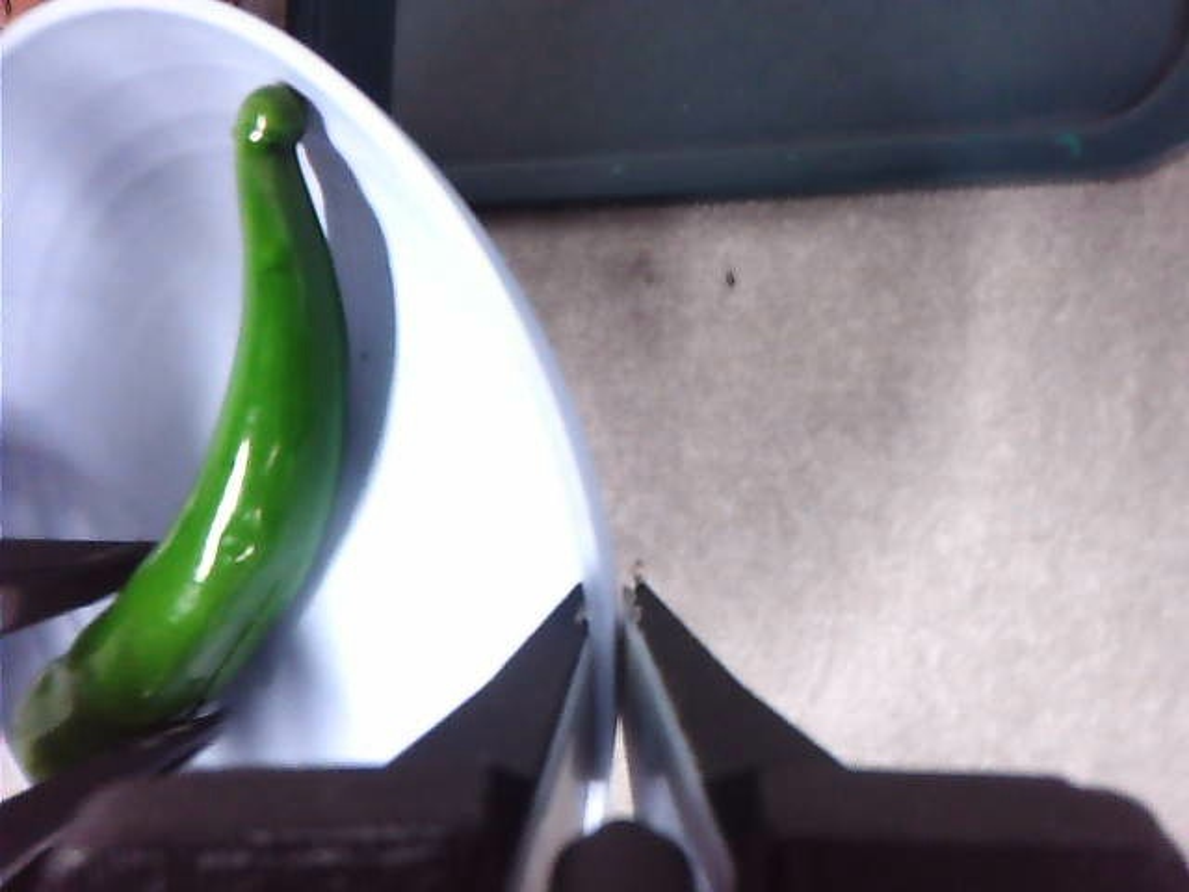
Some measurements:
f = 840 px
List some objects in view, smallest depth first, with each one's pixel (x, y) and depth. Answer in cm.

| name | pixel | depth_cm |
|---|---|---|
| green chili pepper | [251, 526] | 14.4 |
| dark green tray | [517, 101] | 24.6 |

